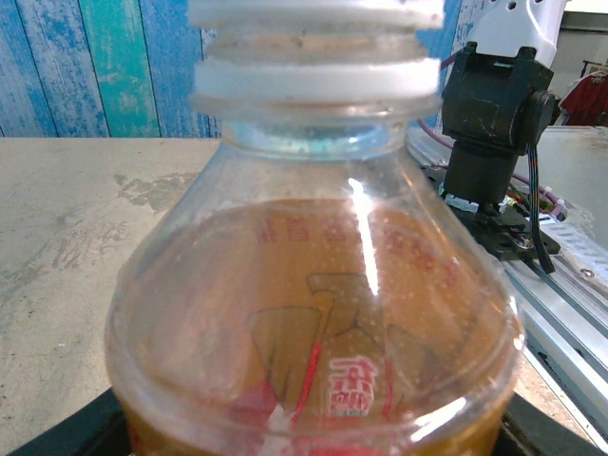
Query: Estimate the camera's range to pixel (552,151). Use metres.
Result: 0.603m
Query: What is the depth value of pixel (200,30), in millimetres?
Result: 546mm
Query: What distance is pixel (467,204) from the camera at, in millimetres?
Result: 375mm
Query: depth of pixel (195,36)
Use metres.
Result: 0.549m
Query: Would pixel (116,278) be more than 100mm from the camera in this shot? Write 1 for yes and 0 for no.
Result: 1
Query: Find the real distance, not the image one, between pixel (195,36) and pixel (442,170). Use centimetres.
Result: 40.8cm
